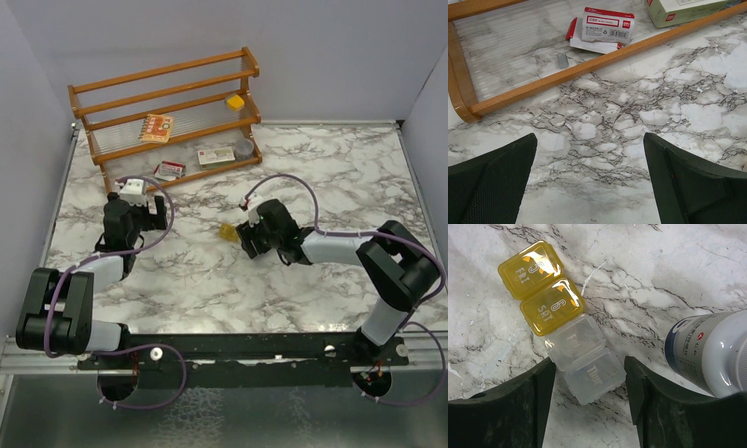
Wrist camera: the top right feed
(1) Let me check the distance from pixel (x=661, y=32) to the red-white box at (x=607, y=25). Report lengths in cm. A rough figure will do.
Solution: About 11 cm.
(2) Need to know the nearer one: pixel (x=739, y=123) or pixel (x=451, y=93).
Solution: Pixel (x=451, y=93).
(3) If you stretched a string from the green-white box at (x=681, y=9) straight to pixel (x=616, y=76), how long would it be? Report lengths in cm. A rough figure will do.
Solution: About 14 cm.
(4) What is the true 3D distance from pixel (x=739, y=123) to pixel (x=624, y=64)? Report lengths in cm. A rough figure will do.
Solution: About 18 cm.
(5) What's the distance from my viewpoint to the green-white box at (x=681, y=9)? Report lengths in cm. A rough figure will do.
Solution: About 26 cm.
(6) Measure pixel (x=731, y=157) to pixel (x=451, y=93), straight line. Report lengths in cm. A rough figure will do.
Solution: About 33 cm.
